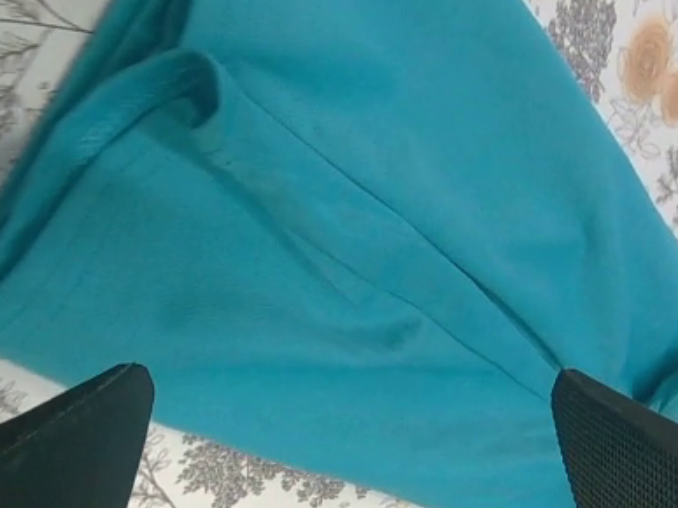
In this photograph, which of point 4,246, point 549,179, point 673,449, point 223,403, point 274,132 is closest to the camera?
point 673,449

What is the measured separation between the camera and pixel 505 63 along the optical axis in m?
0.276

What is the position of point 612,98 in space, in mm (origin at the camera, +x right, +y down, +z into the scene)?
(136, -77, 342)

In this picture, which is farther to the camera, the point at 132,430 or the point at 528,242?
the point at 528,242

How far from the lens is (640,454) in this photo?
99 millimetres

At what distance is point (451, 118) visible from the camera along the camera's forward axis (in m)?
0.270

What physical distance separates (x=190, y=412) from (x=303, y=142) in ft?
0.336

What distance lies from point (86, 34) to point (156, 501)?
166 millimetres

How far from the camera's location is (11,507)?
8.9cm

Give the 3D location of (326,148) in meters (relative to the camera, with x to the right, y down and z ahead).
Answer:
(-0.004, -0.036, 0.237)

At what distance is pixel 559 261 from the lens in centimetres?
33.3

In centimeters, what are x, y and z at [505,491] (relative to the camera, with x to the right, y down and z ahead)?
(9.4, 13.4, 37.9)

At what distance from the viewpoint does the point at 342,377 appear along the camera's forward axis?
10.91 inches

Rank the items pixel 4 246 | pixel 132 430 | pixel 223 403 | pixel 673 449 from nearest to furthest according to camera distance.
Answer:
pixel 673 449 < pixel 132 430 < pixel 4 246 < pixel 223 403

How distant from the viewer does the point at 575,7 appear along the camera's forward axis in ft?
1.005

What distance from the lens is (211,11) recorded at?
0.197 metres

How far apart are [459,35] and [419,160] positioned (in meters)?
0.048

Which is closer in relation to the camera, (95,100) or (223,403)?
(95,100)

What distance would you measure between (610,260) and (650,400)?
146 millimetres

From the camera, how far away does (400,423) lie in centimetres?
30.5

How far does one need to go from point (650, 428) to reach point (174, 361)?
0.164 meters

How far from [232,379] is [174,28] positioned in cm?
11.9

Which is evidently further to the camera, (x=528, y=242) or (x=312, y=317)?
(x=528, y=242)
